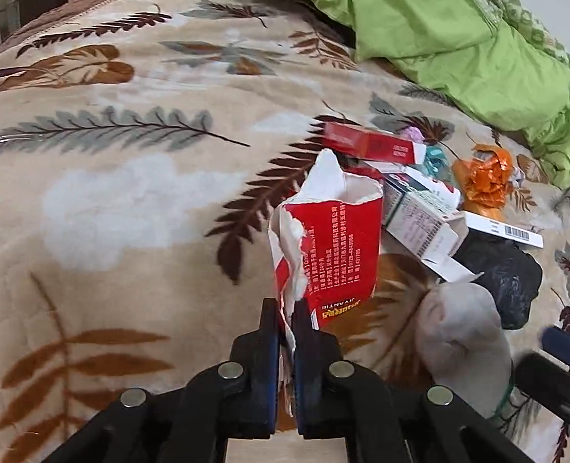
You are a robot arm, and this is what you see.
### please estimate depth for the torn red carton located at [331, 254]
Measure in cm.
It's about 12.5 cm away.

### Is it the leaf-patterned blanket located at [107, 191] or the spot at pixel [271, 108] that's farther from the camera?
I'd go with the spot at pixel [271, 108].

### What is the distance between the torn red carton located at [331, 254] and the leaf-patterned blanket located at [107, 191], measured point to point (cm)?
About 15.0 cm, straight-line.

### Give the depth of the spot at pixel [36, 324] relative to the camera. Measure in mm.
Depth: 121 mm.

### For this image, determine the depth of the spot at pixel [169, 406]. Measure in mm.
Approximately 70 mm.

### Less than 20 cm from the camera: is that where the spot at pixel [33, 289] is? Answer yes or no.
Yes.

